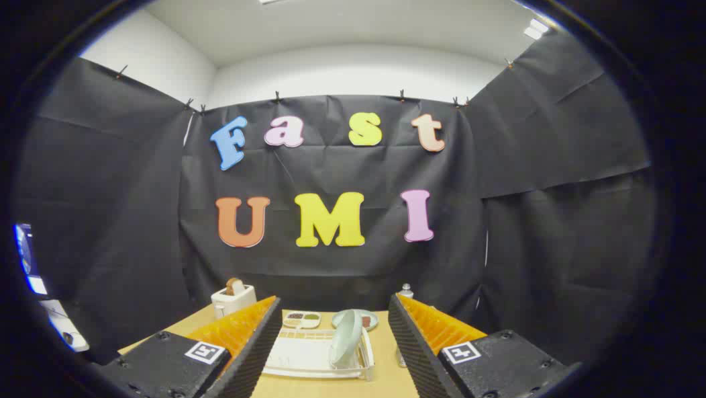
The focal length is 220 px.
| further back: the white toaster seen at x=233, y=298 or the small divided dish seen at x=301, y=319 | The small divided dish |
| further back: point x=297, y=81 or the white dish rack seen at x=313, y=357 | Point x=297, y=81 |
| direct distance the small divided dish seen at x=301, y=319–point x=259, y=177 | 32.6 inches |
| point x=417, y=97 depth estimate | 48.5 inches |
| distance camera to point x=386, y=188 | 43.7 inches |
| real distance the white dish rack seen at x=313, y=357 to point x=386, y=188 | 36.4 inches |
